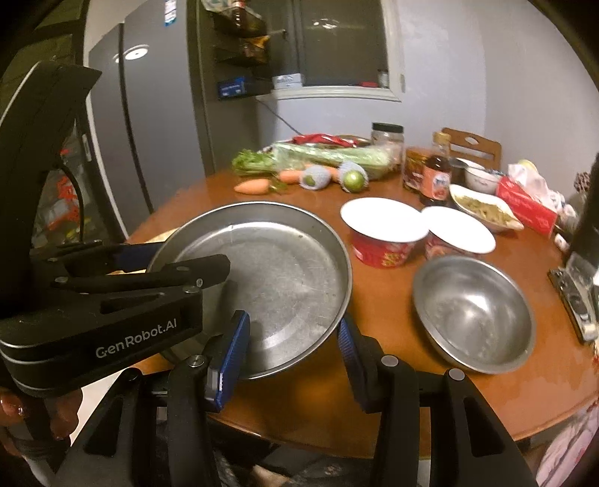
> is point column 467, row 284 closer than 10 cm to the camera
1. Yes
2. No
2
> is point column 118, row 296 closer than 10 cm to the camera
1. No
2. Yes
2
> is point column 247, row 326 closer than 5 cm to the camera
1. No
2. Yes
1
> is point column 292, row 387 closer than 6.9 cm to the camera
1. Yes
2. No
2
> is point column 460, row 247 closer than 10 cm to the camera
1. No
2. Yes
1
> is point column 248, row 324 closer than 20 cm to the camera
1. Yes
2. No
1
